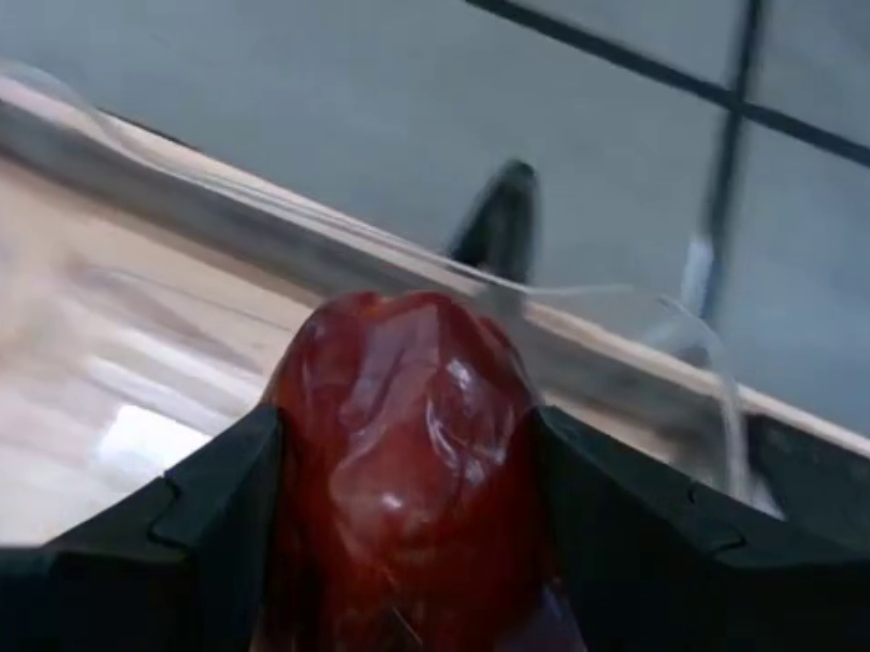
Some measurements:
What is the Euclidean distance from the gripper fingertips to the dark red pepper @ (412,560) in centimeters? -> Approx. 3 cm
